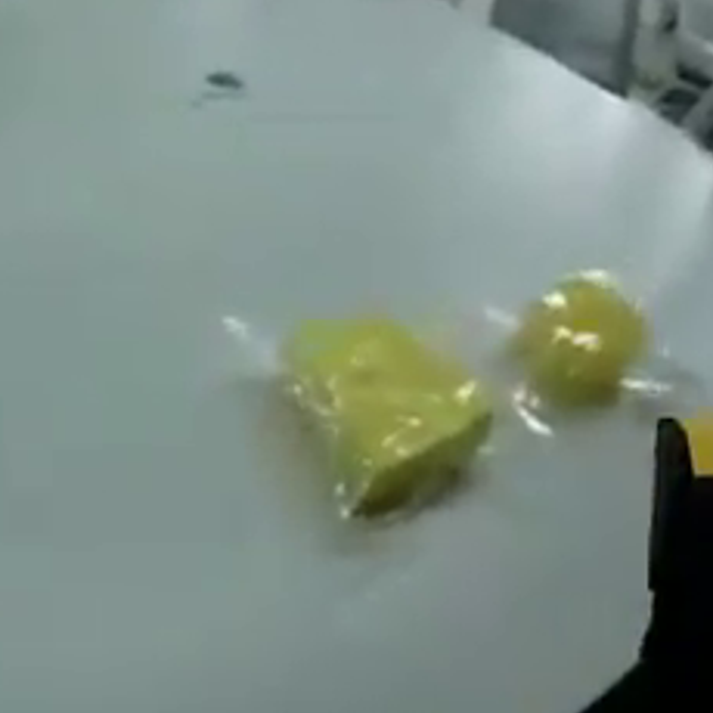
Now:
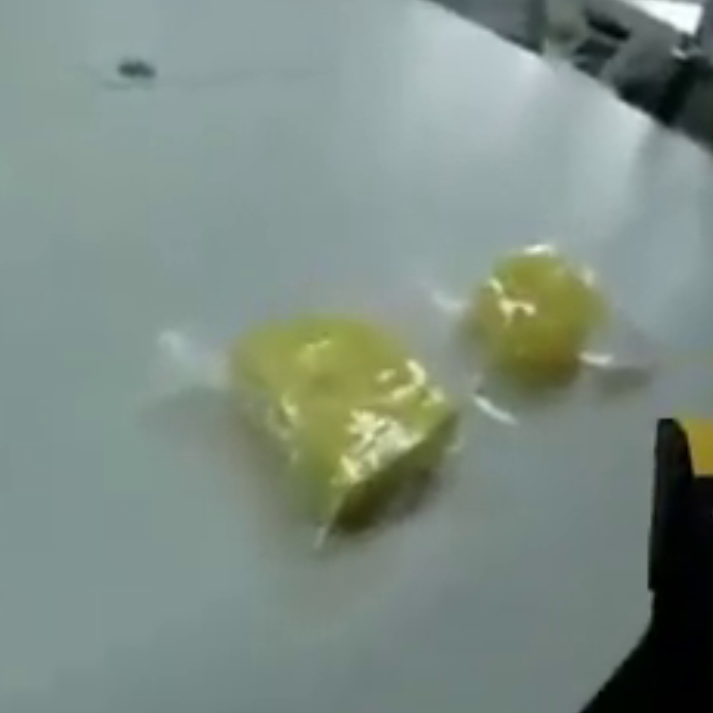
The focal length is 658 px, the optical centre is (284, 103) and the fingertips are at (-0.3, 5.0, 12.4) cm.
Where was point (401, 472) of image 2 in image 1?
[429, 465]
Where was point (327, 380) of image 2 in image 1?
[369, 374]
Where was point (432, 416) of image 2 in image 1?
[465, 415]
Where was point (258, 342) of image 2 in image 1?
[308, 335]
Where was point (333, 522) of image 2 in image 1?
[359, 508]
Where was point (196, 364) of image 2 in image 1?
[251, 354]
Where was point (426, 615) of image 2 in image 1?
[438, 610]
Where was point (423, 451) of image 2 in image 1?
[453, 446]
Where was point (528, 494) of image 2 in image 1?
[556, 499]
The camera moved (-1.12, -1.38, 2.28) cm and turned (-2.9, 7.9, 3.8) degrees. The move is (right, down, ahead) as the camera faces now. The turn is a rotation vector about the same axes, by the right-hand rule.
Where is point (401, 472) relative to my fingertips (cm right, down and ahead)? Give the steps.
In image 1: (429, 465)
Lens distortion: significant, but it mostly cancels in the depth
With the camera's turn undone = (429, 465) rotated by (2.9, -7.9, -3.8) degrees = (355, 408)
Parallax in y = 408 - 472 = -64 px
Pixels from centre = 408 - 103 = 305 px
Depth = (focal length * move down - pixels from centre * move ahead) / parallax = (658 * (-1.38) - 305 * 2.28) / (-64) = (-908.04 - 695.4) / (-64) = -1603.44 / (-64) = 25.1 cm
Right of the camera: about 5.1 cm
Down from the camera: about 16.1 cm
From the fingertips = (right, down, depth) - fingertips = (5.1, 16.1, 25.1) - (-0.3, 5.0, 12.4) = (5.4, 11.1, 12.7) cm
Between the fingers? no
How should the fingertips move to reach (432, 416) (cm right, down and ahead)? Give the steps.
In image 1: (465, 415)
Lens distortion: significant, but it mostly cancels in the depth
With the camera's turn undone = (465, 415) rotated by (2.9, -7.9, -3.8) degrees = (386, 358)
Parallax in y = 358 - 416 = -58 px
Pixels from centre = 358 - 103 = 255 px
Depth = (focal length * move down - pixels from centre * move ahead) / parallax = (658 * (-1.38) - 255 * 2.28) / (-58) = (-908.04 - 581.4) / (-58) = -1489.44 / (-58) = 25.7 cm
Right of the camera: about 6.4 cm
Down from the camera: about 13.6 cm
From the fingertips = (right, down, depth) - fingertips = (6.4, 13.6, 25.7) - (-0.3, 5.0, 12.4) = (6.7, 8.6, 13.3) cm
Between the fingers? no
